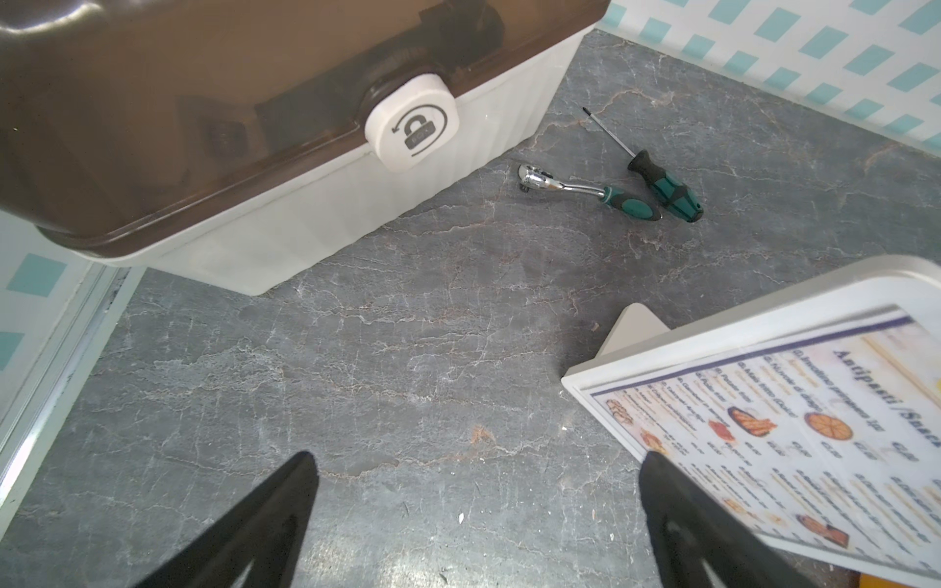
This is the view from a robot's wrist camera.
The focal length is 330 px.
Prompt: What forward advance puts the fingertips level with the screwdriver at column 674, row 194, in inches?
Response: 10.7 in.

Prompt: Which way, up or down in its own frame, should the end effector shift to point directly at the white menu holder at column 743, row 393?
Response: Down.

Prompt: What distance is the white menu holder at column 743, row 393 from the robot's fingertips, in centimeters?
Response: 15.5 cm.

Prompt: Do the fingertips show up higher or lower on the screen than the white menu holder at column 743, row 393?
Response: Lower.

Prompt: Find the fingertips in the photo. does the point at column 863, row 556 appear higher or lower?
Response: Lower.

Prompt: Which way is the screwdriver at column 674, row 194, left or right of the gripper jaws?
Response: Right.

